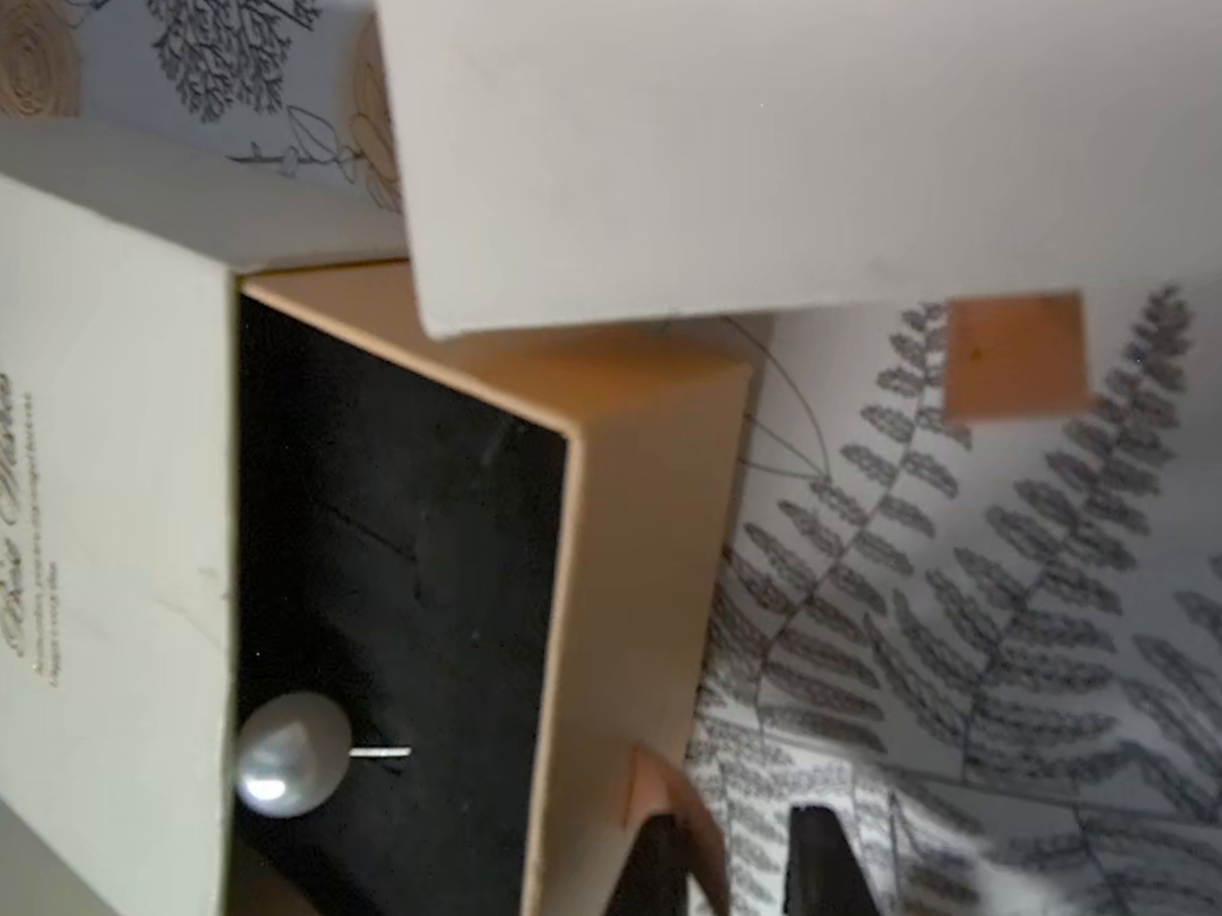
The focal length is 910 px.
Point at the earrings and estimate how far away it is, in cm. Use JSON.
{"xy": [291, 773], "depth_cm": 11.3}
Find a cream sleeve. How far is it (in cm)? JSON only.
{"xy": [48, 509], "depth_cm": 12.0}
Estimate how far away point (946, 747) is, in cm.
9.9
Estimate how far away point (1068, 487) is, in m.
0.088
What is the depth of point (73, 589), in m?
0.120
